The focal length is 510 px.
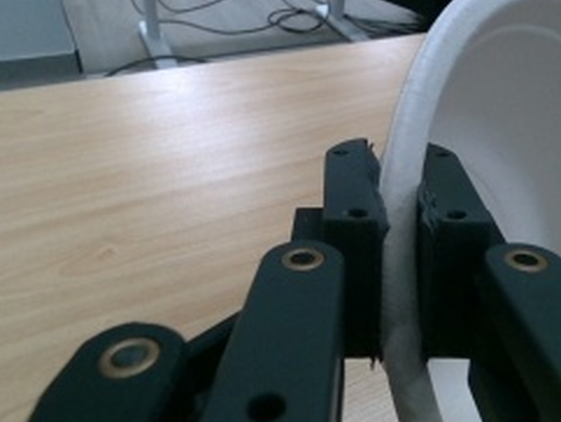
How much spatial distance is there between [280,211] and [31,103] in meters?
0.217

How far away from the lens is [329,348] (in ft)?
0.194

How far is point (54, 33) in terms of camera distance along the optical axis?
160.0 cm

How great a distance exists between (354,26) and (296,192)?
186.2cm

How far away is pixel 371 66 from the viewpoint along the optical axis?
0.471m

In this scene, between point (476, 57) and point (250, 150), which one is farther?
point (250, 150)

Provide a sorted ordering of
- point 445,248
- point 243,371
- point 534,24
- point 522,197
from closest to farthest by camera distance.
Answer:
point 243,371
point 445,248
point 534,24
point 522,197

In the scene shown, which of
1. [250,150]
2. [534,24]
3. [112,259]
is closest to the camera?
[534,24]

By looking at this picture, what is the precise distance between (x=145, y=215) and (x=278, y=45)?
1714 millimetres

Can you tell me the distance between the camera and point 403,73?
1.521 ft

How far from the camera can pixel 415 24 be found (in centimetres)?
210.4

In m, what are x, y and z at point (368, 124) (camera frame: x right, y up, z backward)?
(0.071, 0.069, -0.396)

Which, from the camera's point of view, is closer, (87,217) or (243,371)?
(243,371)

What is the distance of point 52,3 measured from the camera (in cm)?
154.6

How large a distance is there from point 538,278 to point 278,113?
0.351 metres

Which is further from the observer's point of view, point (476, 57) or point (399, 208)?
point (476, 57)

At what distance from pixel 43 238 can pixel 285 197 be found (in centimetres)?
13.9

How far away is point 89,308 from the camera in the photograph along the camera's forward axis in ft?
0.876

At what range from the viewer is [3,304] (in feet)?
0.882

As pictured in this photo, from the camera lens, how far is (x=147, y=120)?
15.45 inches

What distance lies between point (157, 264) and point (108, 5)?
6.900 feet

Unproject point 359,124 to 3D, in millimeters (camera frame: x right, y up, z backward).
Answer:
(64, 69, -396)

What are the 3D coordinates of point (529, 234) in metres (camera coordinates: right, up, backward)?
(0.095, -0.009, -0.181)
